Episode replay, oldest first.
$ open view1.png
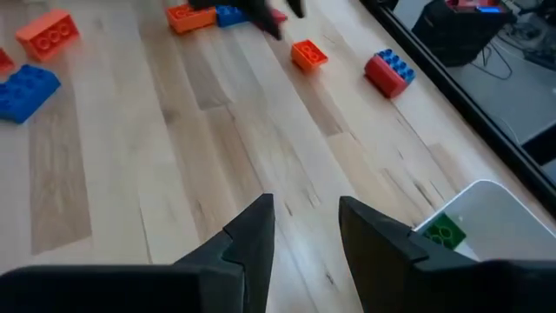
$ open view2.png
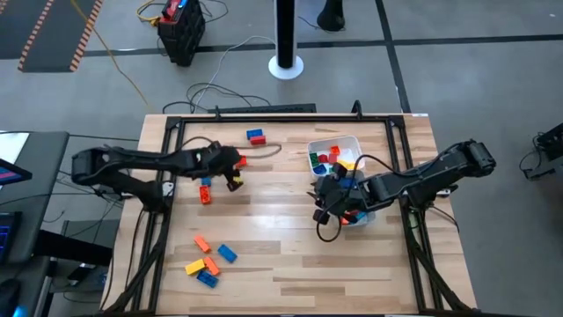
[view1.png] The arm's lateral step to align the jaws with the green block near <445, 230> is 15 centimeters to the right.
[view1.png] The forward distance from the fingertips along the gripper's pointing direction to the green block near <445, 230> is 15 centimeters.
